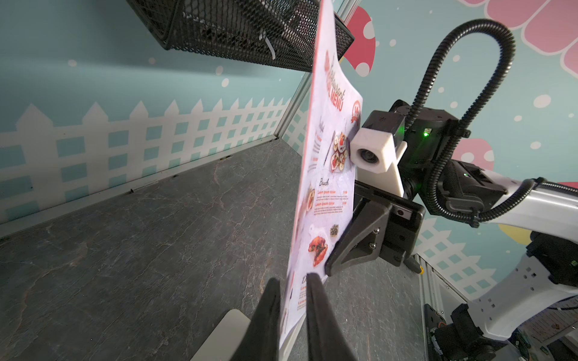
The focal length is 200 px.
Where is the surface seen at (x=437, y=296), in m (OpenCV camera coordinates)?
(0.487, 0.379, 0.675)

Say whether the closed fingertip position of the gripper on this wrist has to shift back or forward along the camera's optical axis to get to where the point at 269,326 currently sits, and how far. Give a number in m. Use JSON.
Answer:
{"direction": "back", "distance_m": 0.030}

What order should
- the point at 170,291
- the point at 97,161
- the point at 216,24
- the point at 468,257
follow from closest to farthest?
the point at 216,24
the point at 170,291
the point at 97,161
the point at 468,257

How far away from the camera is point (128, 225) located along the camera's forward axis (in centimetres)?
35.1

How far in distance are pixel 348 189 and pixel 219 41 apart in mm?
174

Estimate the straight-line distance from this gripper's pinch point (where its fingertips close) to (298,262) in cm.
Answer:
2.7

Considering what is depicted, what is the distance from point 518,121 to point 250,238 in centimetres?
77.8

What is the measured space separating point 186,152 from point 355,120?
46.4 centimetres

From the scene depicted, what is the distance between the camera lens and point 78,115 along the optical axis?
285 mm

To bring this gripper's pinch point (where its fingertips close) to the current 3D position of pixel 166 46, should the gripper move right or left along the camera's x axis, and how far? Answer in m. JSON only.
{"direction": "left", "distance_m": 0.091}

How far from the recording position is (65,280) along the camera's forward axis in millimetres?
270

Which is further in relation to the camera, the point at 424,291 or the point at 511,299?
the point at 424,291

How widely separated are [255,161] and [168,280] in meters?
0.402

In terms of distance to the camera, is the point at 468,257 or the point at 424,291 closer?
the point at 424,291

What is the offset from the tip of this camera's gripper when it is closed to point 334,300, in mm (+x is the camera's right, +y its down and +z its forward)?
(98, 220, 370)

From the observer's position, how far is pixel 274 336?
2.61 inches

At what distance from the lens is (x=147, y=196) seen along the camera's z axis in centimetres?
40.1

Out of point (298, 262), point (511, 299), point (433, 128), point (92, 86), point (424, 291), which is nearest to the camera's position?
point (298, 262)

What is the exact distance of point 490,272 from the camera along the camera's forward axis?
69.5 cm

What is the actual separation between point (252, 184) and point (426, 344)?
1.974 feet

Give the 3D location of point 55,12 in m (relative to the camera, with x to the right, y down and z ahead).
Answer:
(-0.250, -0.161, 0.214)

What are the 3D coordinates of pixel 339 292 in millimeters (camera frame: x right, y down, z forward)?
(114, 264, 487)

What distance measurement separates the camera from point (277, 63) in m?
0.268

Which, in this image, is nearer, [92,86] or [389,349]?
[92,86]

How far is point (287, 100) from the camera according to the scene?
79.8cm

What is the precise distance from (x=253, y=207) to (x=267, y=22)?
399 millimetres

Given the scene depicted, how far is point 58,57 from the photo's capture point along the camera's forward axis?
235 millimetres
